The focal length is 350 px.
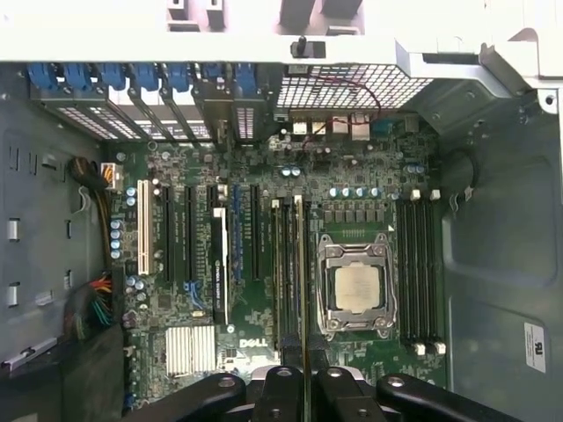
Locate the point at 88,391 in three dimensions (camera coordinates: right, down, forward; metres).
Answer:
(-0.132, 0.121, 0.237)

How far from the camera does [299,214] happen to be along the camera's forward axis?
1.069 ft

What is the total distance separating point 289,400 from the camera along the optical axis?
9.6cm

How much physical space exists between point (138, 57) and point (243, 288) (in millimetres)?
217

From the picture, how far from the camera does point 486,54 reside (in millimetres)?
211

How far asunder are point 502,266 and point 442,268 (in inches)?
3.15

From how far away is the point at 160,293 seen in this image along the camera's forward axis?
32.5 centimetres

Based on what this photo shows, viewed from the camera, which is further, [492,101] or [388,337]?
[388,337]

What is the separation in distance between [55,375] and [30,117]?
161mm

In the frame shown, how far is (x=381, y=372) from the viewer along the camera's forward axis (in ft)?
1.109

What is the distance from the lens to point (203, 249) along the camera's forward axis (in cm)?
32.7

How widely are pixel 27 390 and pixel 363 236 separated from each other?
0.916 feet

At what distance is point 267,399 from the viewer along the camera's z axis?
0.097 metres

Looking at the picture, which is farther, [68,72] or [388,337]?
[388,337]

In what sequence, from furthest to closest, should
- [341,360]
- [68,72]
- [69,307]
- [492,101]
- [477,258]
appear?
[341,360] → [477,258] → [69,307] → [492,101] → [68,72]

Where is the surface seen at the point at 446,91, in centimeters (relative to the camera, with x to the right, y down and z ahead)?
(12.3, -9.2, 25.5)

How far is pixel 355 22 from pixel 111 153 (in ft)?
0.928

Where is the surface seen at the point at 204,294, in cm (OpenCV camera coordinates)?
(-7.1, 7.4, 32.7)

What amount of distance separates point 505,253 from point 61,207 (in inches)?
13.33

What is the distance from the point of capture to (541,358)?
23.2 centimetres

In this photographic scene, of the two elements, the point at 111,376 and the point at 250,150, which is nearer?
the point at 111,376

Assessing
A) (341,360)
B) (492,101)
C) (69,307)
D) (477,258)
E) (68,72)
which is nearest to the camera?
(68,72)

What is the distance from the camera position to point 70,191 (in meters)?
0.270
